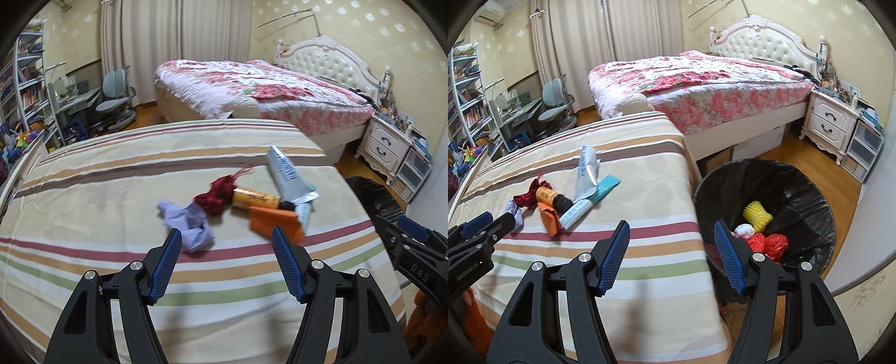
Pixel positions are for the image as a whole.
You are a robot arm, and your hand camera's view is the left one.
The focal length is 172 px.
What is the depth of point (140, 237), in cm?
16.0
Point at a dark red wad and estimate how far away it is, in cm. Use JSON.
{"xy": [216, 193], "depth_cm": 18.4}
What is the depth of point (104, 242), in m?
0.15
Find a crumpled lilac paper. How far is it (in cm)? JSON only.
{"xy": [191, 227], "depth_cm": 15.8}
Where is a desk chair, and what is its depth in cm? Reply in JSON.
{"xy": [116, 90], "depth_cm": 162.9}
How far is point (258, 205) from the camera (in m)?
0.17
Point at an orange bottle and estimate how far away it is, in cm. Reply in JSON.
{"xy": [256, 198], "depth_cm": 17.8}
